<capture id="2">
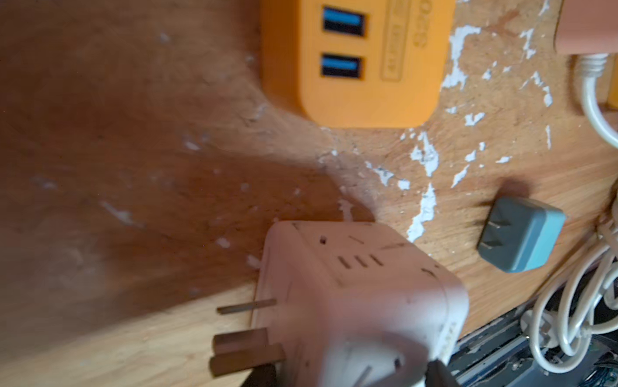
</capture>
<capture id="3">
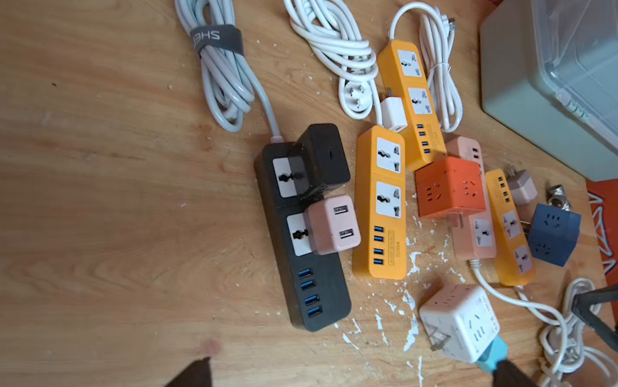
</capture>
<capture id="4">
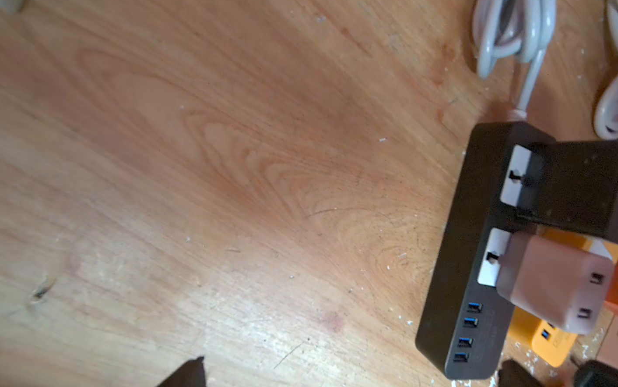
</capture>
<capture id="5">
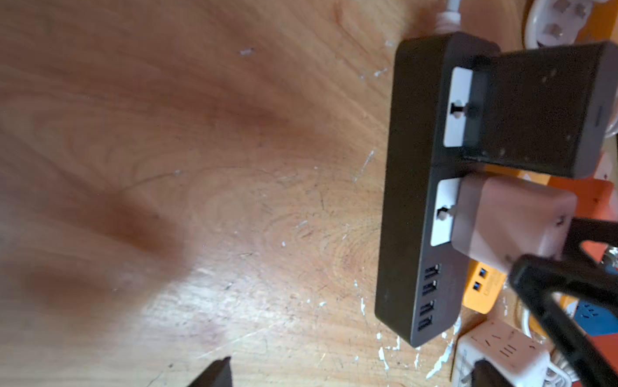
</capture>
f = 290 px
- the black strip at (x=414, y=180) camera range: 14.0 cm
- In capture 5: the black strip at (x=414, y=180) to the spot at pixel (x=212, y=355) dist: 12.1 cm
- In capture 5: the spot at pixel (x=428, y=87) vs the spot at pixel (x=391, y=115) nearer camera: The spot at pixel (x=428, y=87)
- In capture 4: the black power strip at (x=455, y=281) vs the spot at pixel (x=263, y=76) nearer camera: The spot at pixel (x=263, y=76)
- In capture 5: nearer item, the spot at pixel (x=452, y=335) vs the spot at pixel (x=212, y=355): The spot at pixel (x=212, y=355)
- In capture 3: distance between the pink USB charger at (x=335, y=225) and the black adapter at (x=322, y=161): 4.7 cm
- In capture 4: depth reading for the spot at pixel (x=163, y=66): 14.4 cm
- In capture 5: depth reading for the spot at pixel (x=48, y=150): 9.7 cm
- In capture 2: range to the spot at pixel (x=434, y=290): 8.4 cm
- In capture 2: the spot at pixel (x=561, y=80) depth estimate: 16.3 cm
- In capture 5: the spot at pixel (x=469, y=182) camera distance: 13.0 cm
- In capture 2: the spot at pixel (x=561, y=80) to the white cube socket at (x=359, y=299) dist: 18.9 cm
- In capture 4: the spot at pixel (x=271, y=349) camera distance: 17.2 cm
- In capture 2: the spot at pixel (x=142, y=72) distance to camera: 8.8 cm
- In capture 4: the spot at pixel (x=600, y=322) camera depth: 25.7 cm
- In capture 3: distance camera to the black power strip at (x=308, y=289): 25.0 cm
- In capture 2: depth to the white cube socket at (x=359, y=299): 7.6 cm
